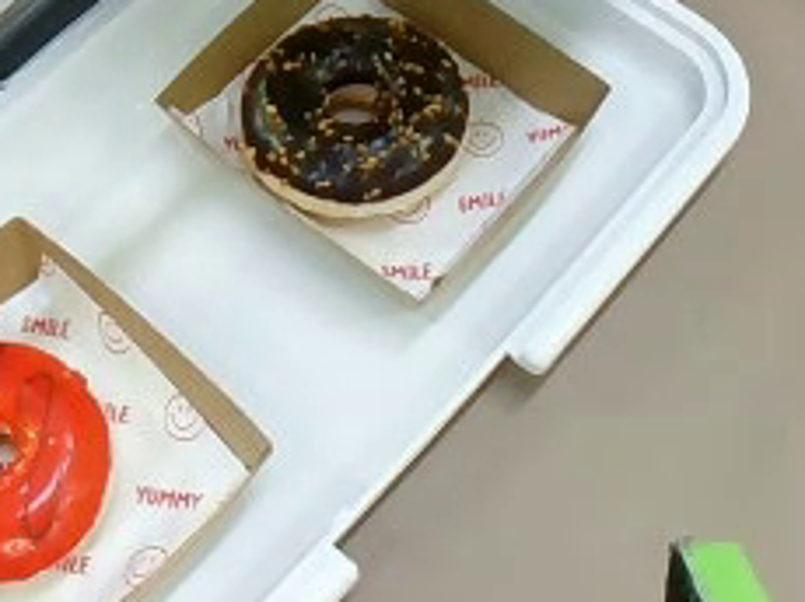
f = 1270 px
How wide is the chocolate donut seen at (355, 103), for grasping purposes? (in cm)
9.1 cm
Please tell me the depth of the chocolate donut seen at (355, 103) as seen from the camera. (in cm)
51.5 cm
